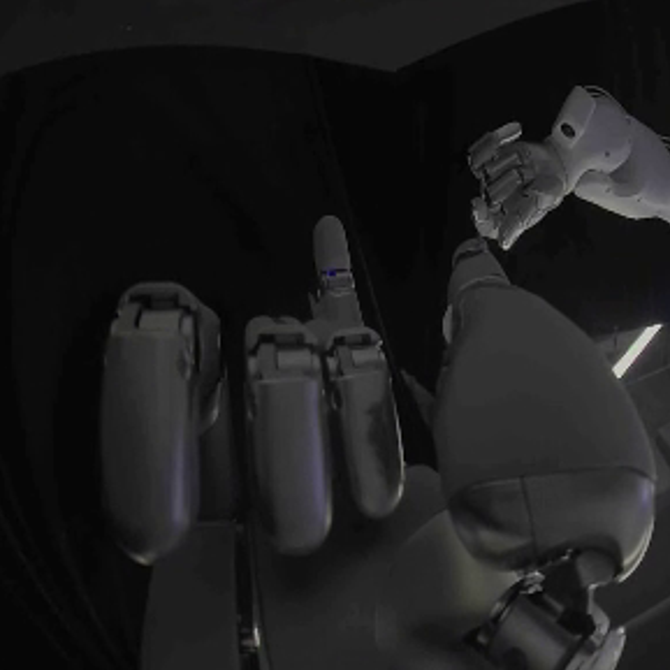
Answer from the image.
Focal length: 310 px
From where the picture was taken, the spot at pixel <193, 26> is about 264 millimeters away.
From where the picture was taken, the spot at pixel <230, 19> is about 281 millimeters away.
From where the picture was taken, the spot at pixel <249, 26> is about 310 millimeters away.
From where the picture was taken, the spot at pixel <425, 45> is about 553 millimeters away.
From where the picture was taken, the spot at pixel <497, 12> is about 410 millimeters away.
From where the picture was taken, the spot at pixel <302, 31> is about 368 millimeters away.
Measured from the camera, the spot at pixel <272, 31> is 342 millimeters away.
